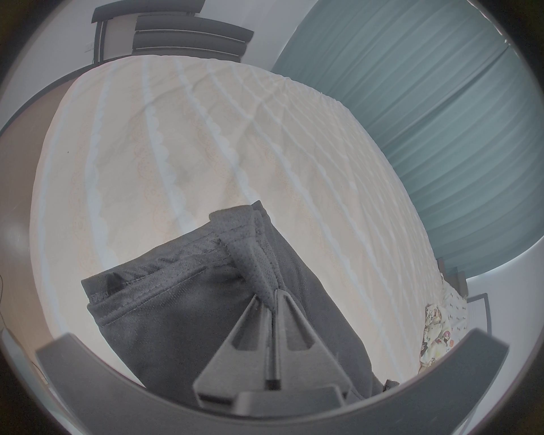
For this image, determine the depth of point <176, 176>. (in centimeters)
13.1 centimeters
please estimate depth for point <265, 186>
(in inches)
7.2 inches
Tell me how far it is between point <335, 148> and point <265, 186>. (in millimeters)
281 millimeters
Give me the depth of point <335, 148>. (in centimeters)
34.7 centimeters
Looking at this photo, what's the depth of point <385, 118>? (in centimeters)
93.4 centimeters
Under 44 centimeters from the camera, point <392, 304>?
yes
